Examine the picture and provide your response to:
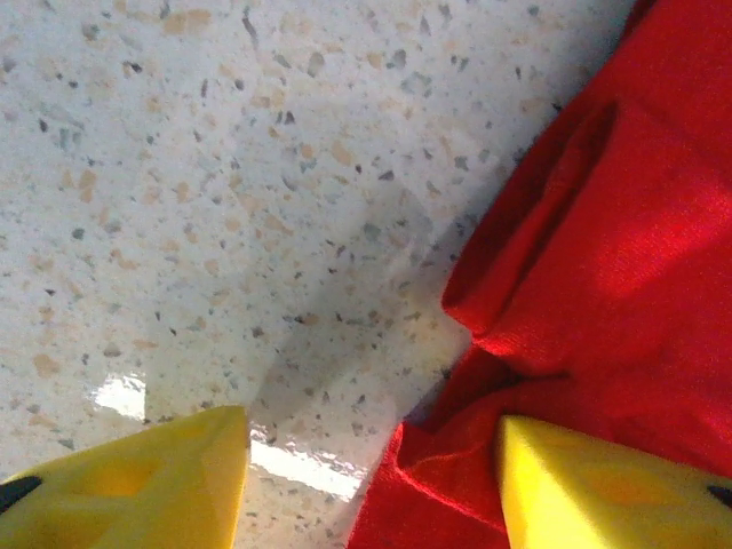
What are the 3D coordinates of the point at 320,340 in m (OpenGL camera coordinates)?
(-0.009, -0.013, -0.091)

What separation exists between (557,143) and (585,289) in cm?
2.9

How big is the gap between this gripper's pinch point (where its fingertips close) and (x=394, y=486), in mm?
15

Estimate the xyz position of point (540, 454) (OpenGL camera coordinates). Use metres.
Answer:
(0.028, -0.029, -0.072)

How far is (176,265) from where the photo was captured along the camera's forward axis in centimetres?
8.4

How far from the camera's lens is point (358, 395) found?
3.72 inches

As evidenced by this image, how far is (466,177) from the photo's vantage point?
0.086m

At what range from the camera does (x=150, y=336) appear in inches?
3.40

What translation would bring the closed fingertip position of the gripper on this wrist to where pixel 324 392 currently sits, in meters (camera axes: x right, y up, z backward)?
(-0.010, 0.009, -0.001)

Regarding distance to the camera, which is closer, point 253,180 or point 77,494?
point 77,494

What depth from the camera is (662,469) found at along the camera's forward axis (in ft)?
0.220

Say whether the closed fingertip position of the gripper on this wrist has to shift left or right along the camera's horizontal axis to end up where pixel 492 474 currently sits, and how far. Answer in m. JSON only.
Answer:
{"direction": "right", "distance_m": 0.026}

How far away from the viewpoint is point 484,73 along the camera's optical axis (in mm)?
82

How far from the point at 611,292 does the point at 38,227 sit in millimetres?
108

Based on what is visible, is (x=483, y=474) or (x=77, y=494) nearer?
(x=77, y=494)

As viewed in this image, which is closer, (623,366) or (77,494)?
(77,494)

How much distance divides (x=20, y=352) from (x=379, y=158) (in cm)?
7.8

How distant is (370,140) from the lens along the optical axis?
83 mm

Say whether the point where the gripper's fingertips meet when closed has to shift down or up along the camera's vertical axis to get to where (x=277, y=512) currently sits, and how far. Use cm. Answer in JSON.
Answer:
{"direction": "down", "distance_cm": 1.9}

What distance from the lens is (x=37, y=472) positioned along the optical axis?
0.214 feet

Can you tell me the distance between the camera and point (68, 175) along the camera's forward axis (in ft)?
0.256

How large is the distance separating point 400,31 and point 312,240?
0.041m

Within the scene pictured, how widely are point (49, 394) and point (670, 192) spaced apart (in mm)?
126

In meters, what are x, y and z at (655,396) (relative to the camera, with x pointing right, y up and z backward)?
(0.062, -0.026, -0.094)

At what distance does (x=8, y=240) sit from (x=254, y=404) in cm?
5.4
